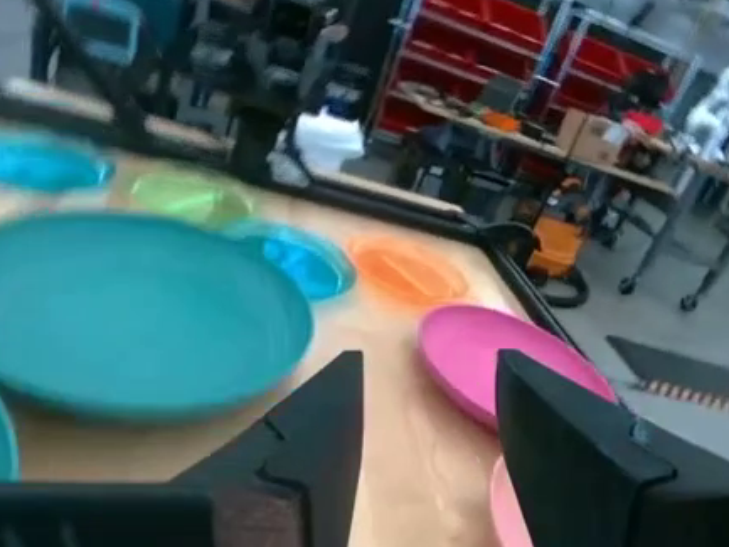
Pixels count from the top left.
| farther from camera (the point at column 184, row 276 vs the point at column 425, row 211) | the point at column 425, row 211 |
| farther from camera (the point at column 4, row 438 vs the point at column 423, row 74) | the point at column 423, row 74 |
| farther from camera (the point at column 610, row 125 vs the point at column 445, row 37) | the point at column 445, row 37 |
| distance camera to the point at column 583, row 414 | 76 millimeters |
